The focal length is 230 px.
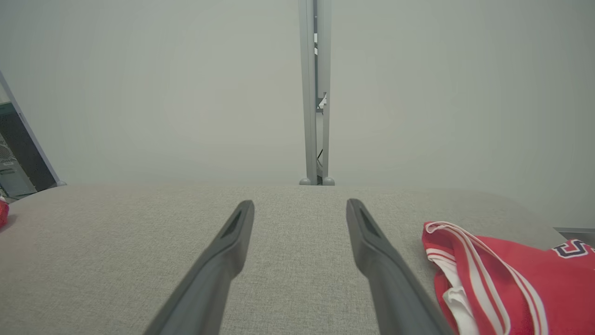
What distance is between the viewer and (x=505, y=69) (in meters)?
0.542

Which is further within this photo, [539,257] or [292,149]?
[292,149]

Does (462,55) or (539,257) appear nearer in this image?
(539,257)

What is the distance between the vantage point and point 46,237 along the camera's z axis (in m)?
0.335

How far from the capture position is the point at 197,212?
371mm

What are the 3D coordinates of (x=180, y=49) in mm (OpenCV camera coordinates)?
(-322, -374, 623)

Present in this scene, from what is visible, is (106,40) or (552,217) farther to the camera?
(552,217)

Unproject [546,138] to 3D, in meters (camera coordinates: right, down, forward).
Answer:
(0.684, -0.125, 0.593)

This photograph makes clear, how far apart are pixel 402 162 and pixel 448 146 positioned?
0.131 metres

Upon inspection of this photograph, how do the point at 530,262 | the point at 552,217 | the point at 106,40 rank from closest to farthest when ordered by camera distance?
the point at 530,262 → the point at 106,40 → the point at 552,217

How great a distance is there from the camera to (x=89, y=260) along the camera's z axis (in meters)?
0.284

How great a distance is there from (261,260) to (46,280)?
0.851 feet

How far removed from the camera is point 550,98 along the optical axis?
21.65 inches

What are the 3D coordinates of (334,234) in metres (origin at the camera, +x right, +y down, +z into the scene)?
(0.050, 0.067, 0.307)

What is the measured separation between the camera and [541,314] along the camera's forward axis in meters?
0.164

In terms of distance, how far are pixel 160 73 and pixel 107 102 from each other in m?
0.221

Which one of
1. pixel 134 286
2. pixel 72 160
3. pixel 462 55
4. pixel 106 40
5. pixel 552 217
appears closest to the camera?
pixel 134 286

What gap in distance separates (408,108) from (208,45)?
0.568 m

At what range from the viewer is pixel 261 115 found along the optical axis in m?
0.681

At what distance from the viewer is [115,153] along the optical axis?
790mm

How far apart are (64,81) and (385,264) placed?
1.043 metres

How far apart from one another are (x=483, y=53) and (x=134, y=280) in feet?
2.679

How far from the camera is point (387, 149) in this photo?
681 millimetres
